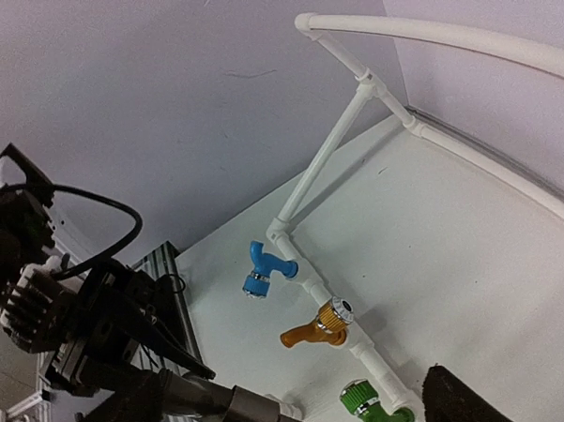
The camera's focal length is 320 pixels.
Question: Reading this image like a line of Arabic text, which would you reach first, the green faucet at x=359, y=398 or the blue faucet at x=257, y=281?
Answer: the green faucet

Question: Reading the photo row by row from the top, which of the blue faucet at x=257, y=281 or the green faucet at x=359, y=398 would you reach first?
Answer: the blue faucet

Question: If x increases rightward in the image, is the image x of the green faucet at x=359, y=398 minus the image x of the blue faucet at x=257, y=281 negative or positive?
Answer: positive

